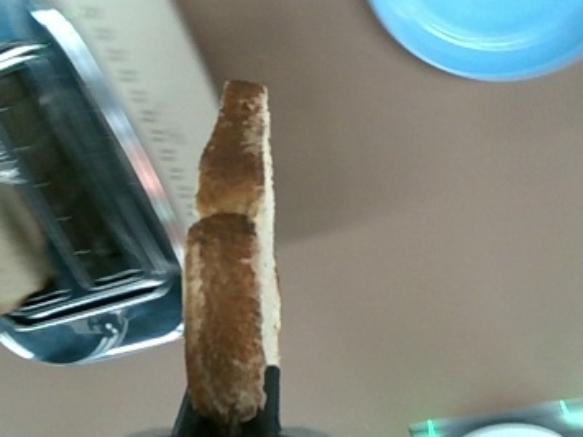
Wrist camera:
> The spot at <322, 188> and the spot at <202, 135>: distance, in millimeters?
146
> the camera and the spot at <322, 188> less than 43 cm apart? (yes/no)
No.
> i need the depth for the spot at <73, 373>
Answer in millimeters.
686
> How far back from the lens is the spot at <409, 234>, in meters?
0.565
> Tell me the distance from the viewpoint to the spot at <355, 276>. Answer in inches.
23.3
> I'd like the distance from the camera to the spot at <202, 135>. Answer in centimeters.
43.6
